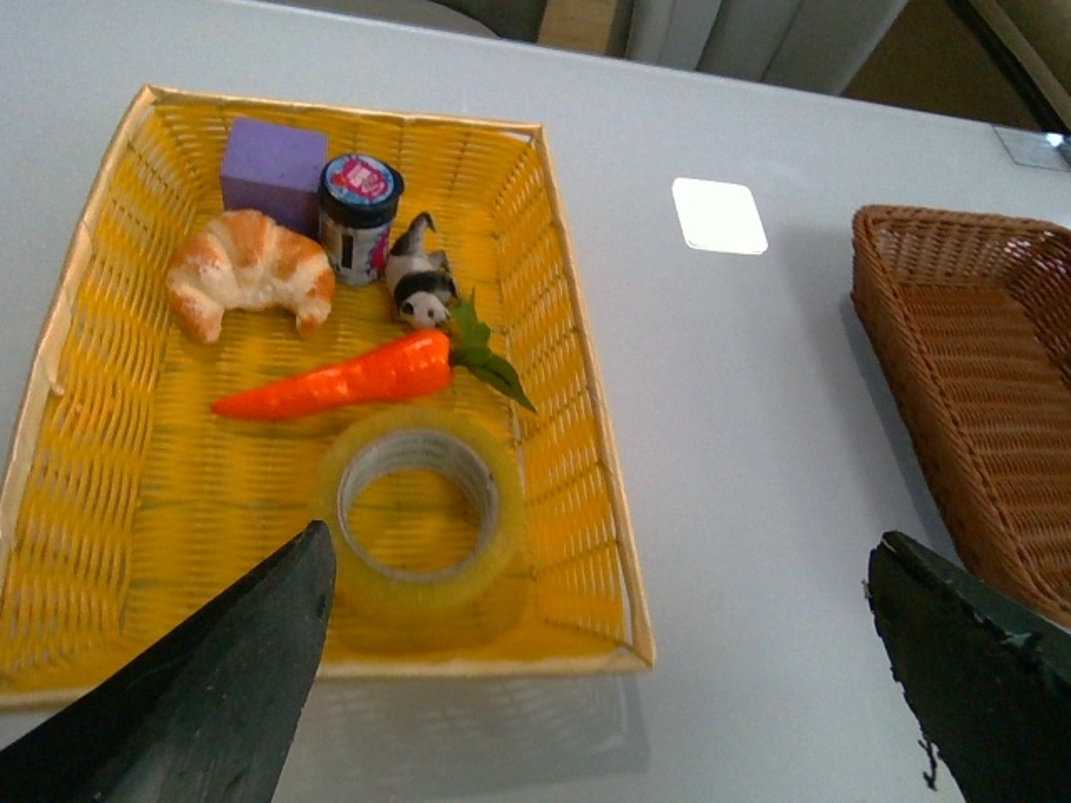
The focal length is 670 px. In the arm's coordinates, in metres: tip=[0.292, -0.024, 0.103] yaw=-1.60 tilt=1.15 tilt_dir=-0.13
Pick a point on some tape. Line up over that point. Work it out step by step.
Tape: at (404, 439)
Spot straight below the gripper: (403, 773)
Offset right in the image ≈ -0.025 m
Offset up in the image ≈ 0.154 m
Image right, in the arm's axes = (cos(yaw), sin(yaw)) = (cos(-1.60), sin(-1.60)) = (-0.029, -1.000)
Image up, in the arm's axes = (-sin(yaw), cos(yaw)) = (1.000, -0.029)
Move = offset right × image right + offset up × image up = -0.025 × (-0.029, -1.000) + 0.154 × (1.000, -0.029) = (0.155, 0.021) m
New position = tip + move = (0.292, -0.024) + (0.155, 0.021) = (0.447, -0.003) m
Length of the move = √(0.155² + 0.021²) = 0.156 m
Lined up before the move (within 0.02 m)? 0.156 ≥ 0.02, so no
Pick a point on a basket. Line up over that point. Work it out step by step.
Basket: at (143, 502)
Spot straight below the gripper: (403, 773)
Offset right in the image ≈ -0.153 m
Offset up in the image ≈ 0.119 m
Image right, in the arm's axes = (cos(yaw), sin(yaw)) = (cos(-1.60), sin(-1.60)) = (-0.029, -1.000)
Image up, in the arm's axes = (-sin(yaw), cos(yaw)) = (1.000, -0.029)
Move = offset right × image right + offset up × image up = -0.153 × (-0.029, -1.000) + 0.119 × (1.000, -0.029) = (0.123, 0.150) m
New position = tip + move = (0.292, -0.024) + (0.123, 0.150) = (0.415, 0.126) m
Length of the move = √(0.123² + 0.150²) = 0.194 m
Lined up before the move (within 0.02 m)? 0.194 ≥ 0.02, so no
